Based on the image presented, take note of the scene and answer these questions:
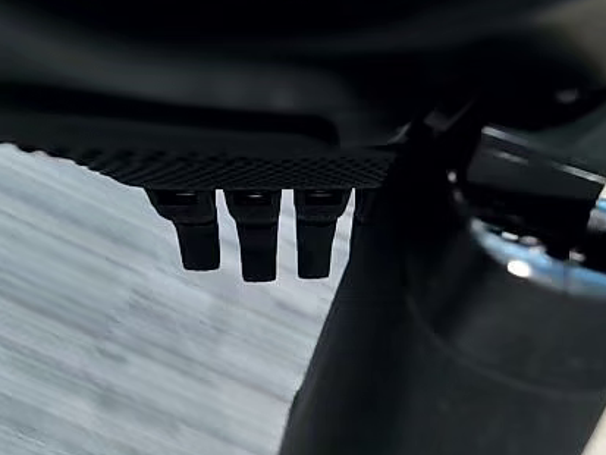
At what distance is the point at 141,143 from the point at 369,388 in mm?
56

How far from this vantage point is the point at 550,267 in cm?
5.6

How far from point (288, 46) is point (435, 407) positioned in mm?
58

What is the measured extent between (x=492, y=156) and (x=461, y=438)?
45 millimetres

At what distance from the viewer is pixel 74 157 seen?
71mm

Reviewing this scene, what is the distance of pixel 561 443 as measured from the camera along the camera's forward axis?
0.069 m

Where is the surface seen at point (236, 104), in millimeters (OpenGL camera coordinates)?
(-9, 16, -59)

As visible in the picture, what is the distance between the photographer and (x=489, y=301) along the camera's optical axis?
0.059 m

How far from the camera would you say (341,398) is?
0.083m

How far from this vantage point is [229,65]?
0.054 meters

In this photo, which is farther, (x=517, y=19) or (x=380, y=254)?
(x=380, y=254)

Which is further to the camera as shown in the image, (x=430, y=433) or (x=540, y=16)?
(x=430, y=433)

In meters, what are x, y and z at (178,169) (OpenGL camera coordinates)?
(-0.022, 0.010, -0.080)

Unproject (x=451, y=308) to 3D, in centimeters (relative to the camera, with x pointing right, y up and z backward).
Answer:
(2.2, -1.2, -6.4)

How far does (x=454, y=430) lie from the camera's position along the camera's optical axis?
0.071 metres

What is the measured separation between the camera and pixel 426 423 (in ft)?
0.238

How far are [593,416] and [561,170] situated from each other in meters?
0.039

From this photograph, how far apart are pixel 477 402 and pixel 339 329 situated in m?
0.026

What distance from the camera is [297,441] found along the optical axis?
0.308 ft
